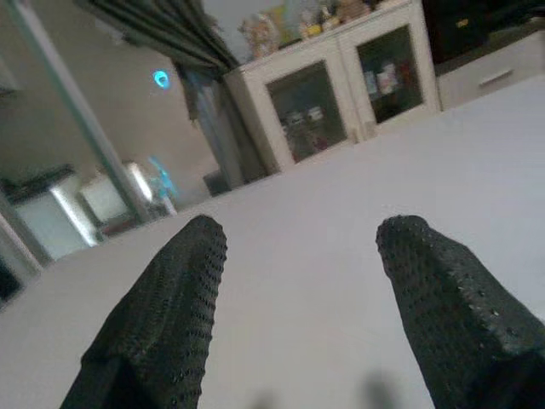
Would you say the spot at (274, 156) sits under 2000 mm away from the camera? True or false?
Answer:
True
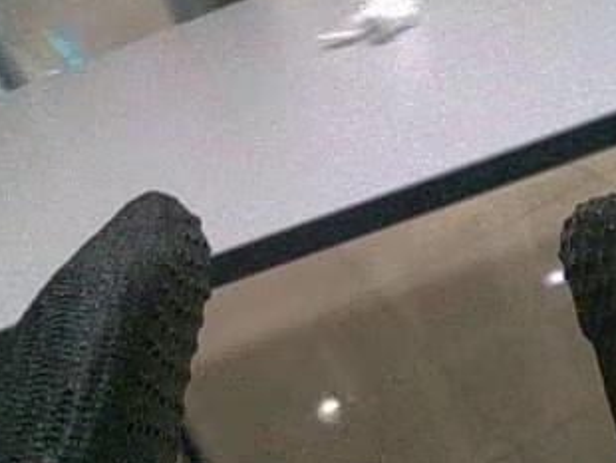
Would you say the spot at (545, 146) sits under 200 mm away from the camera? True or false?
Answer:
False
